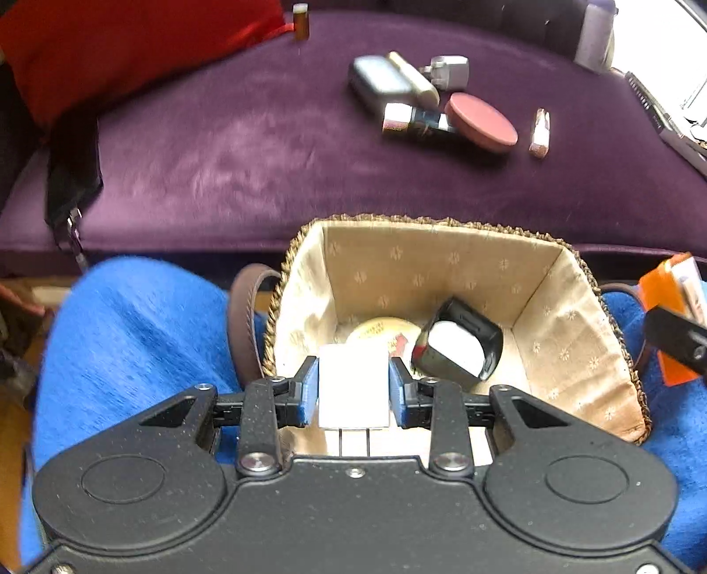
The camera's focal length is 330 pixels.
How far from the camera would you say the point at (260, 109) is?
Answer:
The distance from the camera to the point at (260, 109) is 27.9 cm.
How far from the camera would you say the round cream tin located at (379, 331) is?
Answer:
The distance from the camera to the round cream tin located at (379, 331) is 26.1 cm.
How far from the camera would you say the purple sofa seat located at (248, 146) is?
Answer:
The distance from the camera to the purple sofa seat located at (248, 146) is 25.8 cm.
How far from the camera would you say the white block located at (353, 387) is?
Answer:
The distance from the camera to the white block located at (353, 387) is 12.9 cm.
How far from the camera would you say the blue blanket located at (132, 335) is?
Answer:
The distance from the camera to the blue blanket located at (132, 335) is 10.6 cm.
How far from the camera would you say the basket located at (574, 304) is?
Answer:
The distance from the camera to the basket located at (574, 304) is 22.8 cm.
